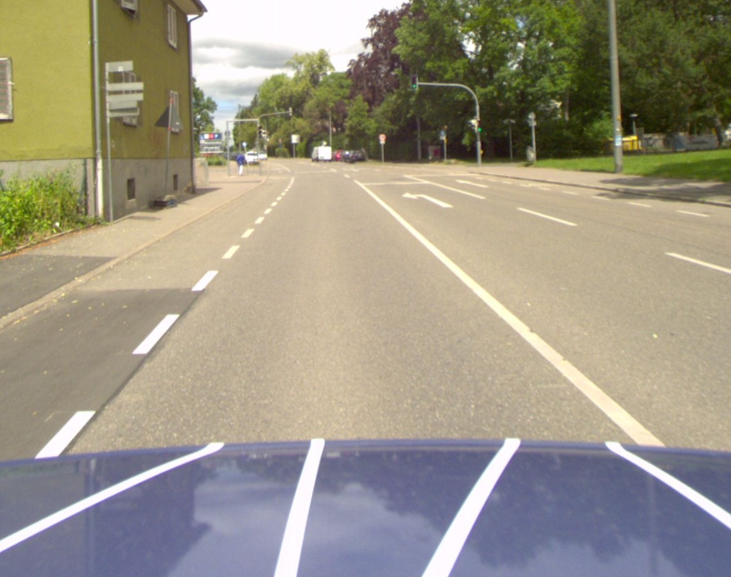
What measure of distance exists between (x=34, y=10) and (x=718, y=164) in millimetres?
25213

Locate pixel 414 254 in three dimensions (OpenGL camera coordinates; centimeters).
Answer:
(73, 56, -910)

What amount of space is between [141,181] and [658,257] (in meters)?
11.6

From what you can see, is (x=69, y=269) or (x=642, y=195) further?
(x=642, y=195)

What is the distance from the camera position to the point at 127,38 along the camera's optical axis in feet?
41.7

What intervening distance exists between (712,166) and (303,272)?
867 inches

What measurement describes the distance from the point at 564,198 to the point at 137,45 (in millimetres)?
12564

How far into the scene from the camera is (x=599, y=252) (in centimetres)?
887

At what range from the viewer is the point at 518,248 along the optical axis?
30.7 ft

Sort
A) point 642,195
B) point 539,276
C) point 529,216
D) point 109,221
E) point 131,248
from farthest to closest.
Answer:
point 642,195 → point 529,216 → point 109,221 → point 131,248 → point 539,276

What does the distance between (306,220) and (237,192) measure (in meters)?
9.91

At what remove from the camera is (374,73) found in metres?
67.1

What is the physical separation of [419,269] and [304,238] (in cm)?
327

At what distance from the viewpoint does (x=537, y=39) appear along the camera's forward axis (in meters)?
44.3

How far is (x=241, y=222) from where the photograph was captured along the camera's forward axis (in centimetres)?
1338

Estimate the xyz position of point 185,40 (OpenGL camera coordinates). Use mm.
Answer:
(-6285, 8468, -18283)

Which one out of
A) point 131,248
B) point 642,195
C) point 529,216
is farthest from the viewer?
point 642,195

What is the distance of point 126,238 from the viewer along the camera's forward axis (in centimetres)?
1088

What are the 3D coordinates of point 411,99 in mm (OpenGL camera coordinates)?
(4171, 17446, -51818)

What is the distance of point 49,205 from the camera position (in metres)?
9.96

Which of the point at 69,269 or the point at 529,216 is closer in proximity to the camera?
the point at 69,269

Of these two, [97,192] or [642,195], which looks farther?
[642,195]

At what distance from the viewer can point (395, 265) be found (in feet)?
27.0
